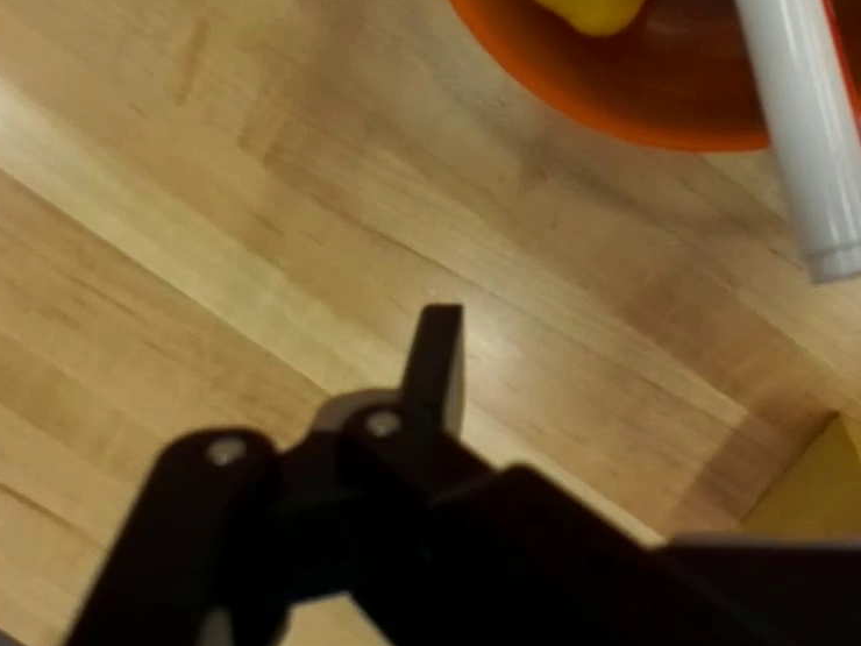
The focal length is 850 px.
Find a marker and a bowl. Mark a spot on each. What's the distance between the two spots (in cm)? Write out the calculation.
Marker: at (795, 51), depth ≈ 15.4 cm
Bowl: at (667, 135), depth ≈ 17.4 cm
Gap in the image plane ≈ 2.4 cm
Depth gap = 17.4 − 15.4 = 2.0 cm
Total distance = √(gap in the image plane² + depth gap²) = √(2.4² + 2.0²) = 3.1 cm
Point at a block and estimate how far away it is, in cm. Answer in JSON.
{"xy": [853, 487], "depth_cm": 22.8}
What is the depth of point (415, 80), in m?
0.24
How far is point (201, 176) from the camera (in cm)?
25.4
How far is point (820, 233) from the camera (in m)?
0.15
